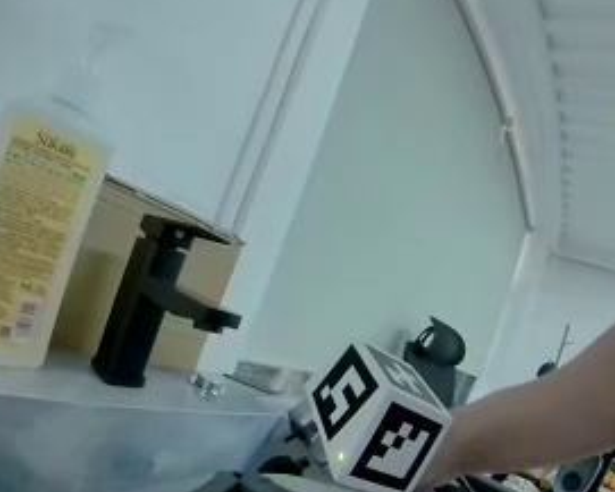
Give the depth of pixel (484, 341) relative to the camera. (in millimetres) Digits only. 2922
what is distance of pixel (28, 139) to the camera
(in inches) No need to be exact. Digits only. 8
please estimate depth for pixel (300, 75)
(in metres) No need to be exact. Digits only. 0.55
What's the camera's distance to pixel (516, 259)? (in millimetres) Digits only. 3171
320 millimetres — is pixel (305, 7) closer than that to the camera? No.
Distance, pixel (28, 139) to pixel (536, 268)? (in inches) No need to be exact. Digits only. 173
